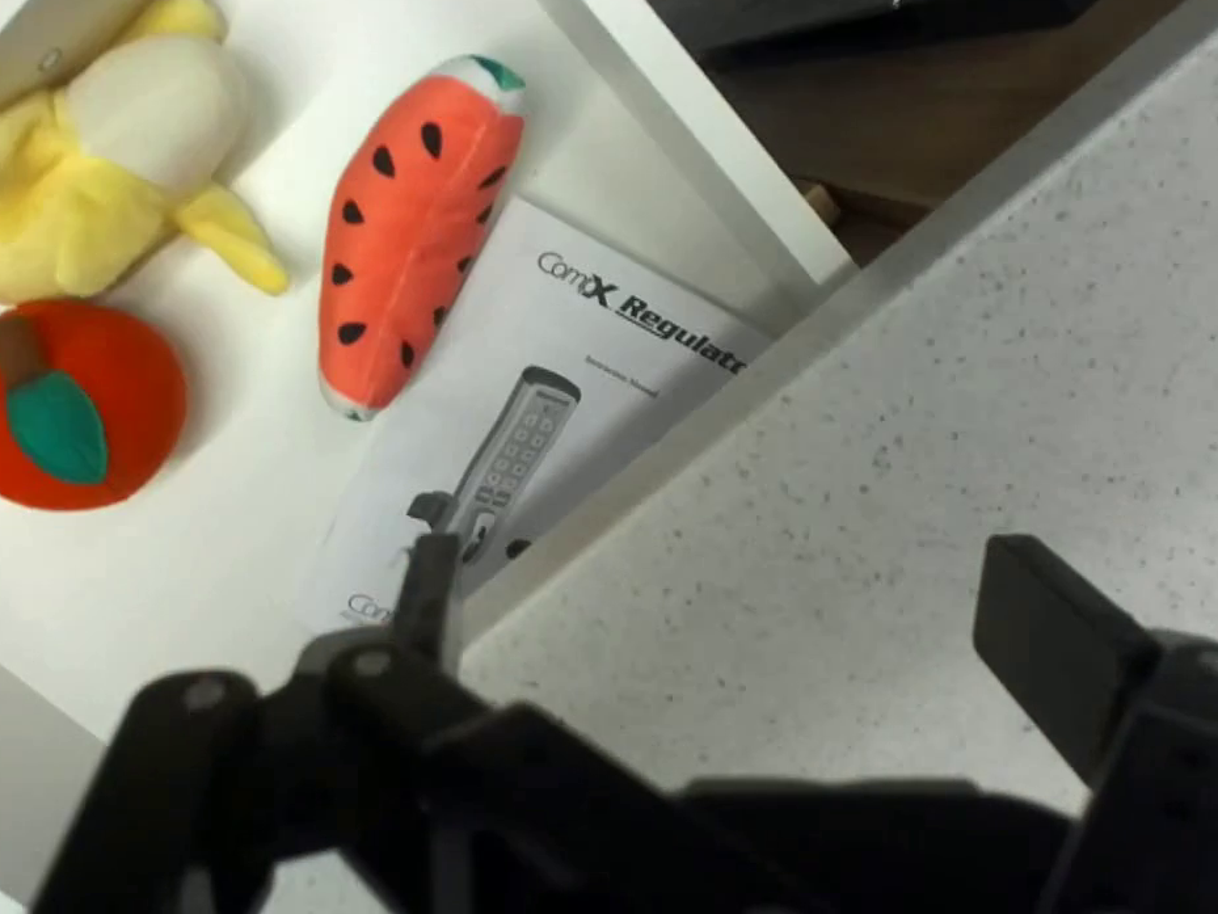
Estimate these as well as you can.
| the yellow banana toy at (160,114) distance to camera | 311 mm |
| nearer item, the manual vs the counter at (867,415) | The counter |
| width (the watermelon plush toy at (420,240)) | 54 mm |
| the watermelon plush toy at (420,240) len | 126 mm |
